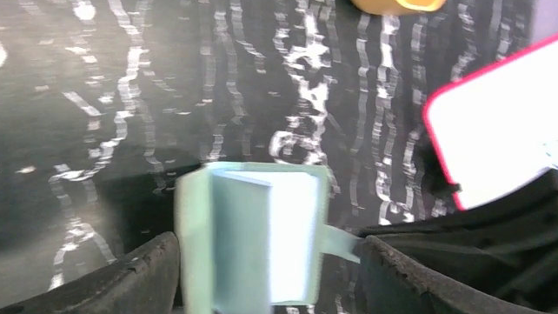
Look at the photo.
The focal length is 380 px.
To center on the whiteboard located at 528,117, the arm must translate right.
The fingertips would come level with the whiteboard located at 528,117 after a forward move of 8.4 in.
